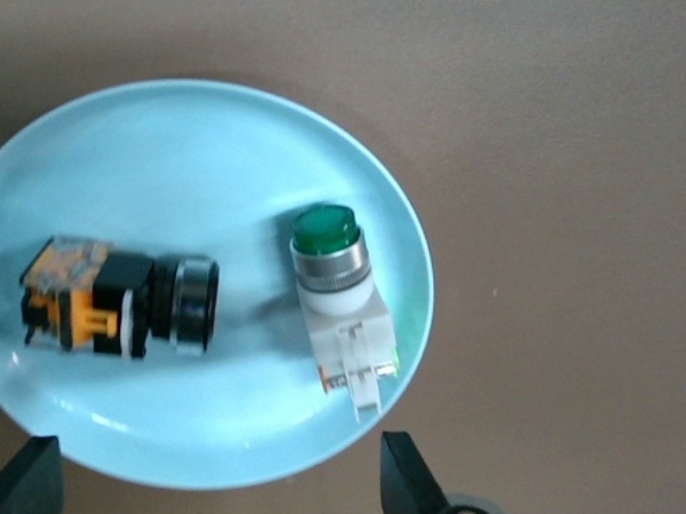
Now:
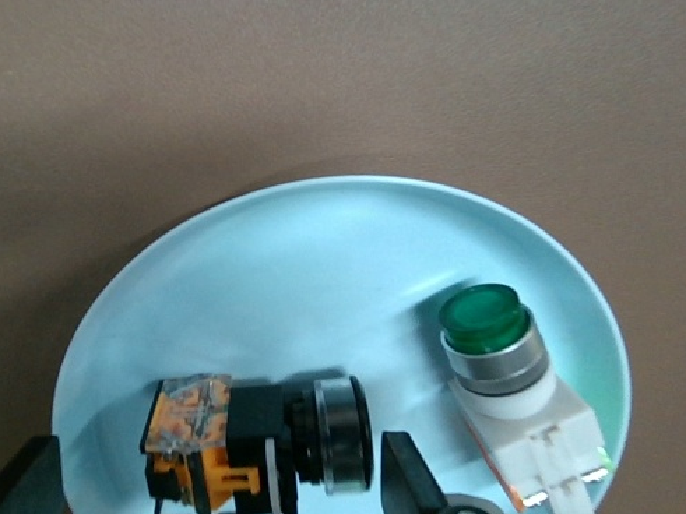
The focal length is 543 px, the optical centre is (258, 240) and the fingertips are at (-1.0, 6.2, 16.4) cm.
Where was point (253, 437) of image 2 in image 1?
[116, 288]
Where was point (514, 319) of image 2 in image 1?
[346, 231]
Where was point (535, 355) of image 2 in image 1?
[356, 264]
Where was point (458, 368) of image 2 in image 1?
[298, 267]
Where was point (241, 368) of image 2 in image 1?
[122, 238]
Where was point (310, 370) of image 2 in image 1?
[181, 252]
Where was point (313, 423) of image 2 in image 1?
[170, 290]
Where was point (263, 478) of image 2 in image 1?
[118, 323]
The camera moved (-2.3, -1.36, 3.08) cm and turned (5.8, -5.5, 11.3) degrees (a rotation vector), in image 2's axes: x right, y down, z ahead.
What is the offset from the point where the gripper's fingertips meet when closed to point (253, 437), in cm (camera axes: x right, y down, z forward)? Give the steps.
In image 1: (116, 288)
Lens distortion: small
With the camera's turn undone = (116, 288) rotated by (-5.8, 5.5, -11.3) degrees = (186, 364)
Disparity in y = 364 − 437 = -73 px
Pixels from centre = 364 − 240 = 124 px
Depth = (focal length × move down − pixels from centre × move ahead) ÷ disparity = (543 × (-1.36) − 124 × 3.08) ÷ (-73) = (-738.48 − 381.92) ÷ (-73) = -1120.4 ÷ (-73) = 15.3 cm
Right of the camera = (x − centre x) × depth ÷ focal length = (253 − 258) × 15.3 ÷ 543 = -0.1 cm
Down from the camera = (y − centre y) × depth ÷ focal length = (437 − 240) × 15.3 ÷ 543 = 5.6 cm
From the fingertips = (right, down, depth) − fingertips = (-0.1, 5.6, 15.3) − (-1.0, 6.2, 16.4) = (0.9, -0.6, -1.1) cm
Is that point where the fingertips would close? yes
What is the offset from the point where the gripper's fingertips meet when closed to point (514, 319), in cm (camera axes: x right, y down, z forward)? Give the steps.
In image 1: (346, 231)
Lens distortion: small
With the camera's turn undone = (346, 231) rotated by (-5.8, 5.5, -11.3) degrees = (402, 263)
Disparity in x = 402 − 514 = -112 px
Pixels from centre = 402 − 258 = 144 px
Depth = (focal length × move right − pixels from centre × move ahead) ÷ disparity = (543 × (-2.3) − 144 × 3.08) ÷ (-112) = (-1248.9 − 443.52) ÷ (-112) = -1692.42 ÷ (-112) = 15.1 cm
Right of the camera = (x − centre x) × depth ÷ focal length = (514 − 258) × 15.1 ÷ 543 = 7.1 cm
Down from the camera = (y − centre y) × depth ÷ focal length = (319 − 240) × 15.1 ÷ 543 = 2.2 cm
From the fingertips = (right, down, depth) − fingertips = (7.1, 2.2, 15.1) − (-1.0, 6.2, 16.4) = (8.1, -4.0, -1.3) cm
Is that point where the fingertips would close? no
